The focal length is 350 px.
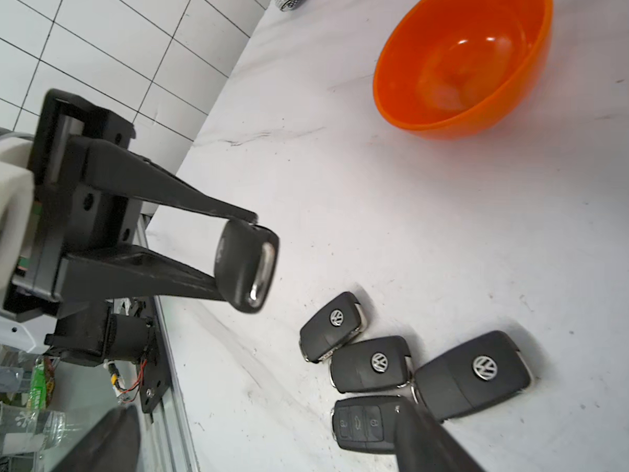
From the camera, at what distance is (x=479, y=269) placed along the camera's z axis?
25.7 cm

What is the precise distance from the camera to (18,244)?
0.100 m

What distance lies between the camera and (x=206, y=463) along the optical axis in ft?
1.231

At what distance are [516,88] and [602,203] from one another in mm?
78

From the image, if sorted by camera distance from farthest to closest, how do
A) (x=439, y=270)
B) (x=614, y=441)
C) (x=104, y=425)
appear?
(x=439, y=270) → (x=614, y=441) → (x=104, y=425)

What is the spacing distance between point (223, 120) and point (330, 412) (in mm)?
458

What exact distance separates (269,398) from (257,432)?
0.032 m

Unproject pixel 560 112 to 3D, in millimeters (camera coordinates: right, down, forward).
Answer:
(156, -76, 253)

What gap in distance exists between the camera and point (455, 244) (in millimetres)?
272

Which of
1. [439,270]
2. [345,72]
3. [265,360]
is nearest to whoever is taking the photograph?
[439,270]

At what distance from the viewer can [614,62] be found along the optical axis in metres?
0.242

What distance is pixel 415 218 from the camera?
0.977 ft

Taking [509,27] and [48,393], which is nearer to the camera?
[509,27]

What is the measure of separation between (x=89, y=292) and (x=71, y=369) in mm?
803

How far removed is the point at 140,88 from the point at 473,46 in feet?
1.839

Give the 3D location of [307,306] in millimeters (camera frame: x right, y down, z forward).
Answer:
(-9, 63, 344)

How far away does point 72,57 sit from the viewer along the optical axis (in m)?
0.525

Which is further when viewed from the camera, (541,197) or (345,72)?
(345,72)

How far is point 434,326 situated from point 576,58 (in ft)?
0.622

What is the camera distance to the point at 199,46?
2.057 feet

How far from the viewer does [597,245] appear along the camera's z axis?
0.223 meters

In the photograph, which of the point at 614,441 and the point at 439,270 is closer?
the point at 614,441

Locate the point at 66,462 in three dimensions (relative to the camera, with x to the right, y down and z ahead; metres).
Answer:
(-0.052, 0.044, 0.067)
